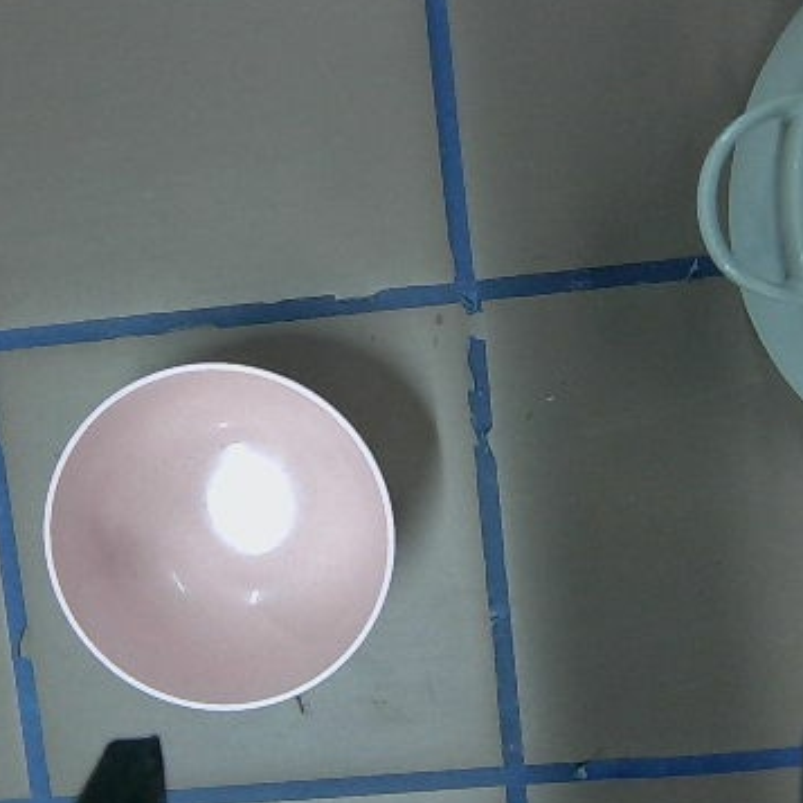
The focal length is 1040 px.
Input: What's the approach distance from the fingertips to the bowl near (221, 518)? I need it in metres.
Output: 0.339
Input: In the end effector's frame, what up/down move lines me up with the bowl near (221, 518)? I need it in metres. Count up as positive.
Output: -0.041
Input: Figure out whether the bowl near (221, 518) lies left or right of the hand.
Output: left
